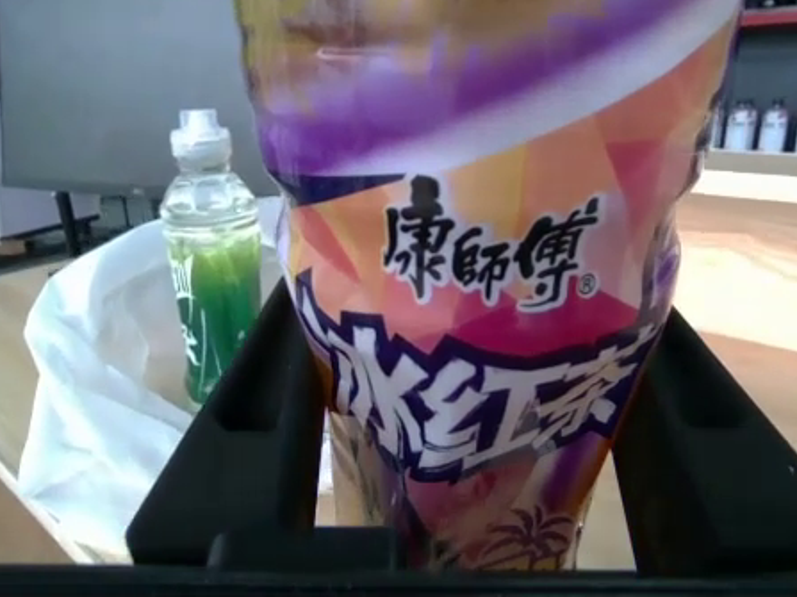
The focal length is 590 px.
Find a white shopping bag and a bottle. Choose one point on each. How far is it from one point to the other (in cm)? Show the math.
White shopping bag: at (111, 419), depth ~ 37.4 cm
Bottle: at (207, 204), depth ~ 37.0 cm
Offset in the image plane ~ 15.2 cm
Depth offset = 37.4 - 37.0 = 0.4 cm
Distance = sqrt(offset in the image plane**2 + depth offset**2) = sqrt(15.2**2 + 0.4**2) = 15.2 cm
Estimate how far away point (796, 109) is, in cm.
182.5
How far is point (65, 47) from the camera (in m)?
0.82
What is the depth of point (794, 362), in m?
0.51
